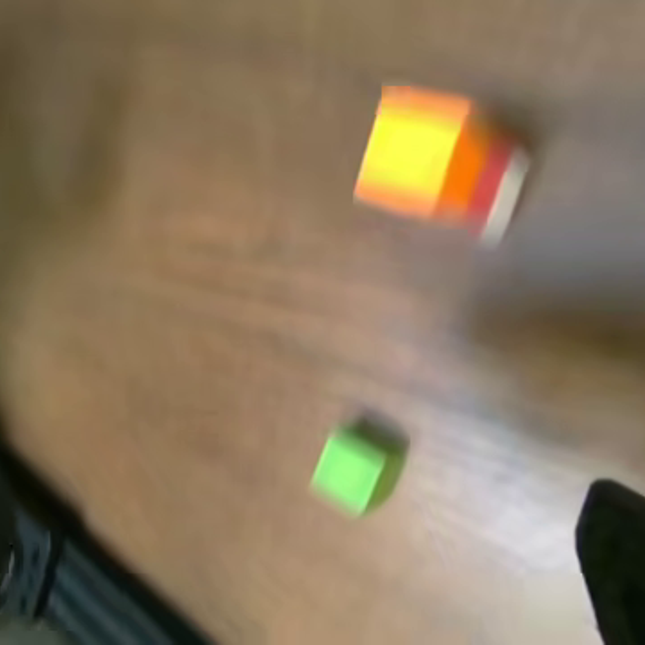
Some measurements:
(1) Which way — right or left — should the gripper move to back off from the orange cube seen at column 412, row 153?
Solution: left
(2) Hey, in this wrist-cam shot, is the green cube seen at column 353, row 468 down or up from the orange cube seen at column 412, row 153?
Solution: down
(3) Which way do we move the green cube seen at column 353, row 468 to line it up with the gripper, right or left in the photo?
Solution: left
